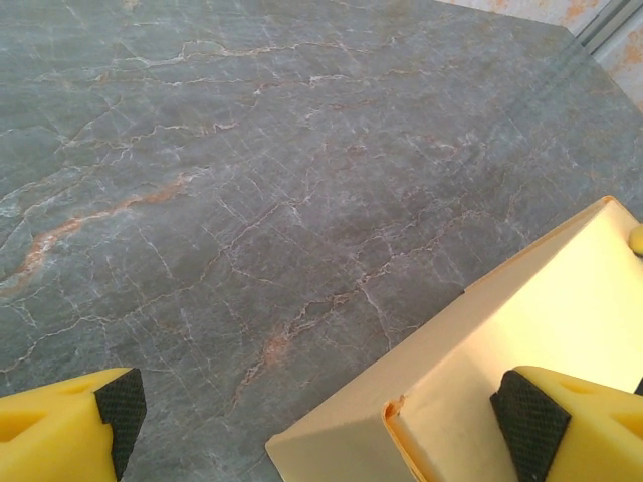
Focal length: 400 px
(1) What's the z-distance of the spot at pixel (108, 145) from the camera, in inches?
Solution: 8.3
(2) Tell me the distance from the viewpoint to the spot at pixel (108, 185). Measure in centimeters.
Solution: 20.0
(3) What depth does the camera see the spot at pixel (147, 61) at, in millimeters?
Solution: 251
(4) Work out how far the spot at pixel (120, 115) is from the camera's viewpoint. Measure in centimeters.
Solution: 22.3
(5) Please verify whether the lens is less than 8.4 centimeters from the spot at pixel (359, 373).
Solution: Nope
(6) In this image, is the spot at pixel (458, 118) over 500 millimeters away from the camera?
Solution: Nope
